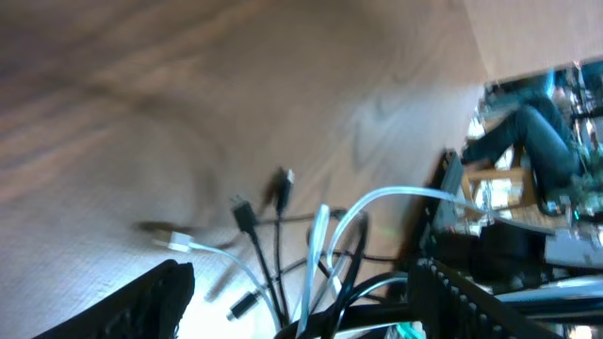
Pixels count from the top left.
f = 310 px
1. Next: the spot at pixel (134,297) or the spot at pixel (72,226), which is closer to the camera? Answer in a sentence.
It's the spot at pixel (134,297).
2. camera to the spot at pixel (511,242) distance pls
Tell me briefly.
Close to 37.9 centimetres.
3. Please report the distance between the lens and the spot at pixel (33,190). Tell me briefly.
Approximately 18.2 centimetres.
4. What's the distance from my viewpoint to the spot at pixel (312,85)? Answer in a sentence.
It's roughly 34.8 centimetres from the lens.
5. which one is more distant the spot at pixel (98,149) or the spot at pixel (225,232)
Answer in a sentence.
That's the spot at pixel (225,232).
